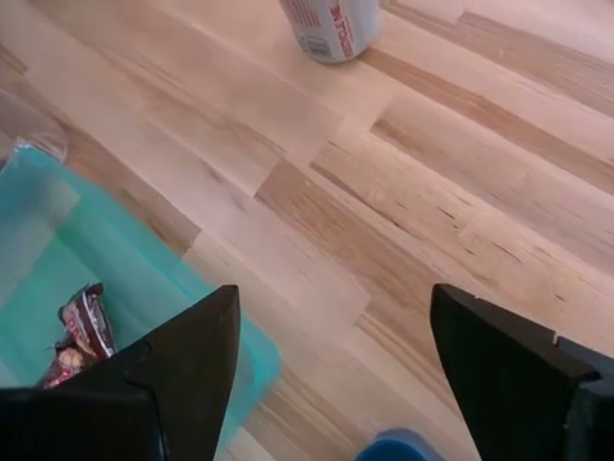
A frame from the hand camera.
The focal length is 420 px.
Could you check which is nearer to the camera, the point at x=409, y=172 or the point at x=31, y=132? Return JSON. -> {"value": "point at x=409, y=172"}
What's the camera depth reading for the point at x=343, y=361 (centimeters)? Return JSON. -> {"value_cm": 28}
Give me the range from the camera to the point at x=303, y=382. (Unit: centimeters) Return JSON. -> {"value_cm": 29}
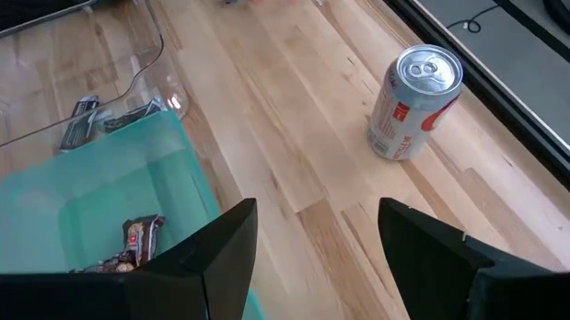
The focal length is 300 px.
Could you check which is nearer to the camera, the point at x=230, y=200 or the point at x=515, y=42? Return JSON. -> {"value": "point at x=230, y=200"}
What's the camera depth reading for the point at x=17, y=17 (centimeters)? Return JSON. -> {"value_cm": 47}
Give me the range from the camera to the point at x=501, y=262. (Unit: centimeters) Return JSON. -> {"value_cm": 6}
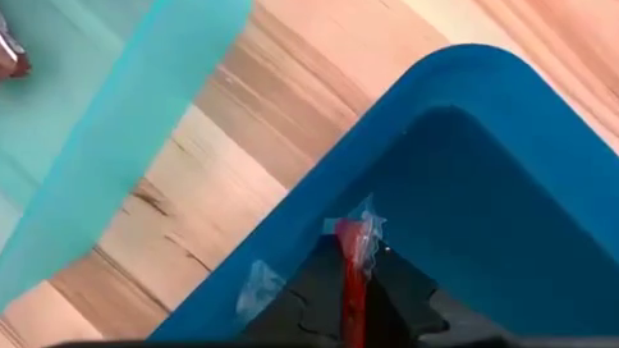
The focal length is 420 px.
Could you check which is nearer to the camera, the point at x=31, y=35 or the point at x=403, y=183? Return JSON. -> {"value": "point at x=403, y=183"}
What's the camera depth reading for the point at x=78, y=119 (centimeters)? Return JSON. -> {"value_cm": 20}
Give me the range from the camera to the point at x=423, y=21. (Unit: centimeters) Return JSON. -> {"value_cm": 16}
